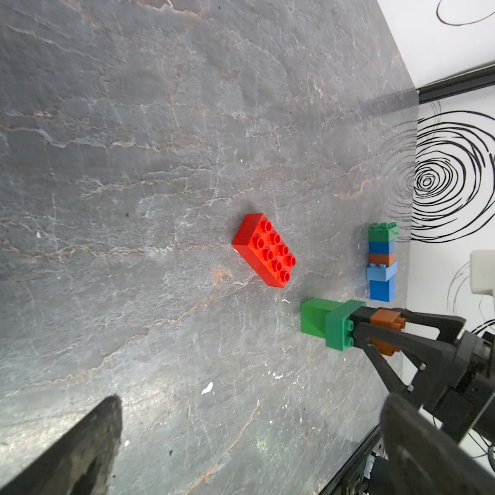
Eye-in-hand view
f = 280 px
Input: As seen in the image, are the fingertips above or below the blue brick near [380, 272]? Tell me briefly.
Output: The fingertips appear below the blue brick near [380, 272] in the image.
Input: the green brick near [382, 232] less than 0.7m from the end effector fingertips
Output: yes
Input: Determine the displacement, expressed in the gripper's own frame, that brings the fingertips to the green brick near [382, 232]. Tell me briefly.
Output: It's 0.220m right, 0.094m down and 0.358m forward.
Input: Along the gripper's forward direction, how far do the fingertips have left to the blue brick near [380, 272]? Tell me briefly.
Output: The blue brick near [380, 272] is 0.330m ahead.
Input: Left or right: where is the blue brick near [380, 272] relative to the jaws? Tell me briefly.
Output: I'd say right.
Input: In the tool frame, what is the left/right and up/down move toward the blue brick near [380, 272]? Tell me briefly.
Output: Move the gripper 0.216m right and 0.149m down.
